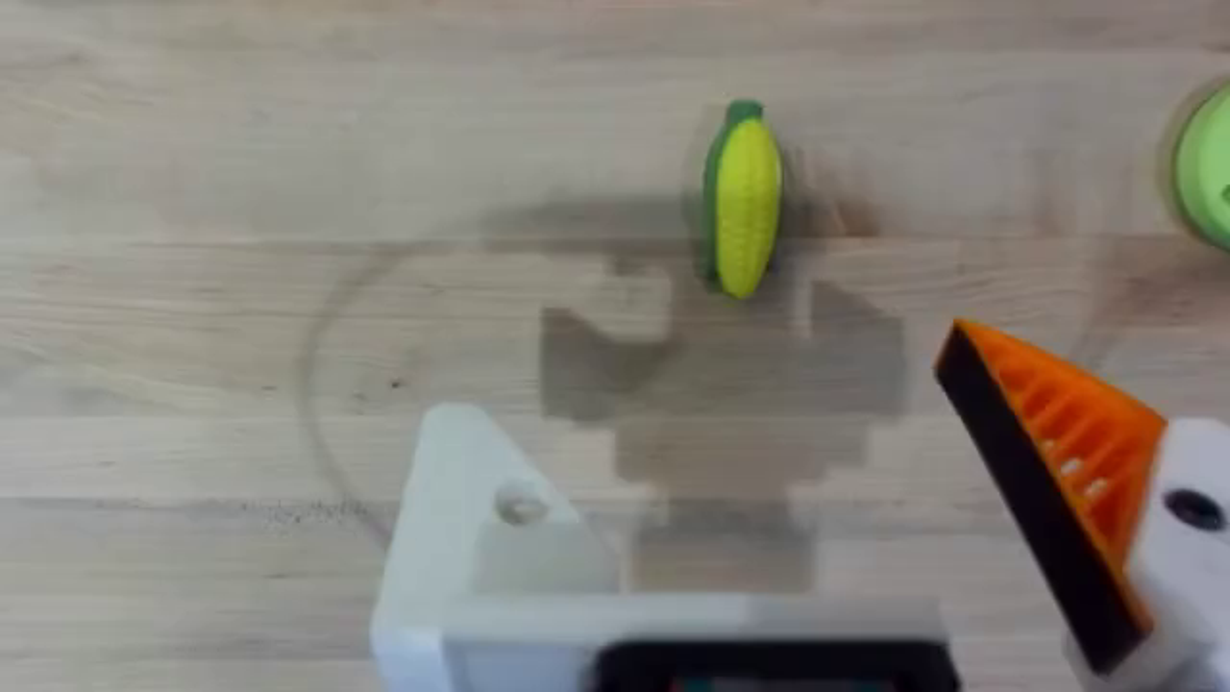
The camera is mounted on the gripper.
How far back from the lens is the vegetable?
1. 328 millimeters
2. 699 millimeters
1.
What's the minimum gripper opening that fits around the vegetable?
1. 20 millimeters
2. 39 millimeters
2.
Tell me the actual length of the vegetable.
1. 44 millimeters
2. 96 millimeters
2.
